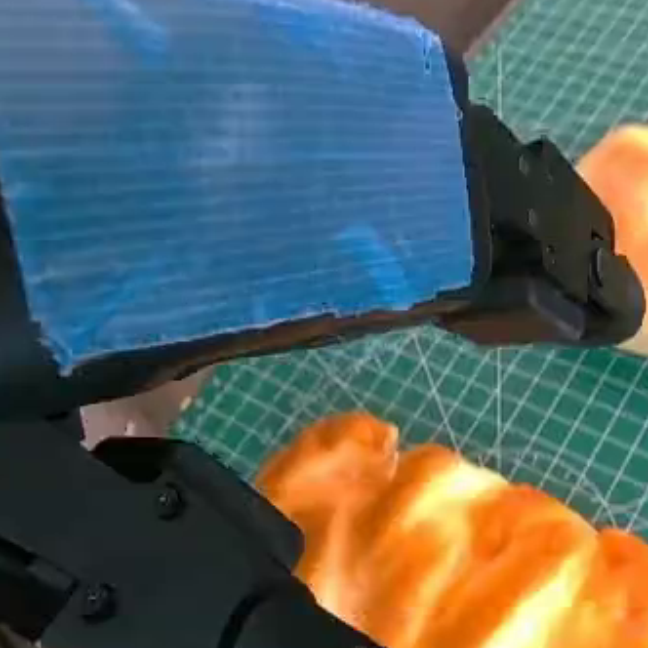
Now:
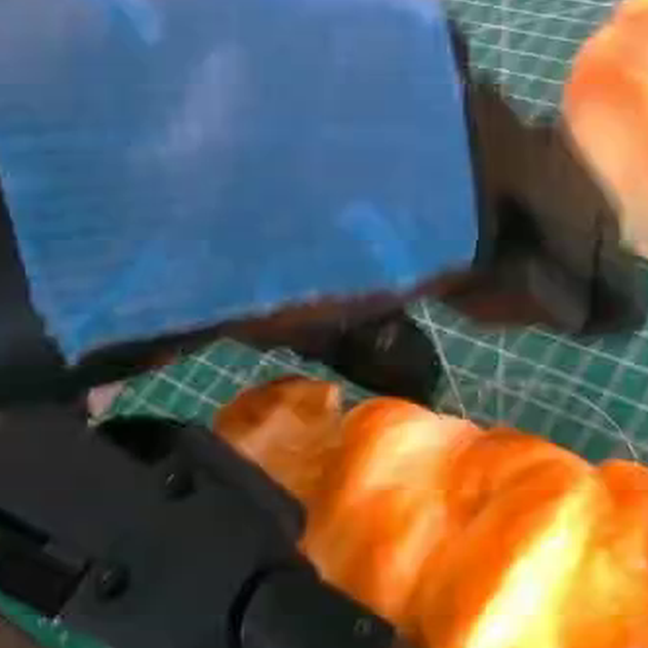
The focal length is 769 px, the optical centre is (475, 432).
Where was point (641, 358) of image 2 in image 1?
[620, 433]
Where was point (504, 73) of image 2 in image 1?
hidden
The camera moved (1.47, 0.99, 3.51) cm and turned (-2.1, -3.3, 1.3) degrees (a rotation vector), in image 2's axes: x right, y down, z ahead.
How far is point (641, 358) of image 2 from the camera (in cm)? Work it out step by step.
In image 1: (620, 433)
Lens distortion: small
Without the rotation = (620, 433) rotated by (2.1, 3.3, -1.3) degrees = (666, 401)
Parallax in y = 401 - 358 = 43 px
Pixels from centre = 401 - 432 = -31 px
Depth = (focal length * move down - pixels from centre * move ahead) / parallax = (769 * 0.99 - (-31) * 3.51) / 43 = (761.31 - (-108.81)) / 43 = 870.12 / 43 = 20.2 cm
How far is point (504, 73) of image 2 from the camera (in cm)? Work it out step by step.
In image 1: hidden, so can't triangulate
Estimated depth: about 25.5 cm
